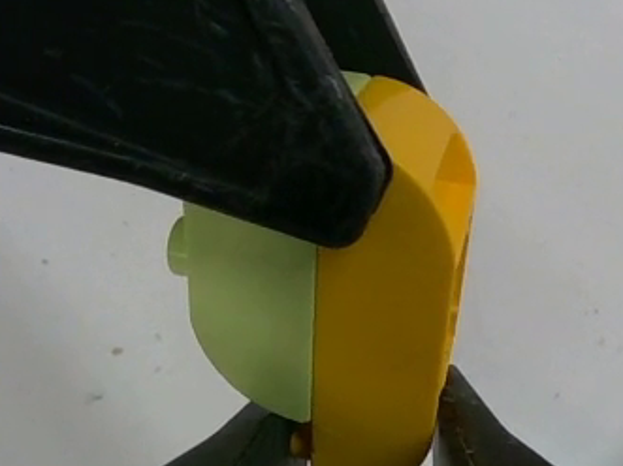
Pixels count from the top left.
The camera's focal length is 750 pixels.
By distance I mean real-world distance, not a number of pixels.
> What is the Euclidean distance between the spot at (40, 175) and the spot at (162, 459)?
That's roughly 19.1 cm.
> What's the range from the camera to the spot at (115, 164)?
I'd say 9.4 cm.
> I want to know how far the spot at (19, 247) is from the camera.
Somewhere near 44.5 cm.
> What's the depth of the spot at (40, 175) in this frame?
Maybe 46.7 cm.
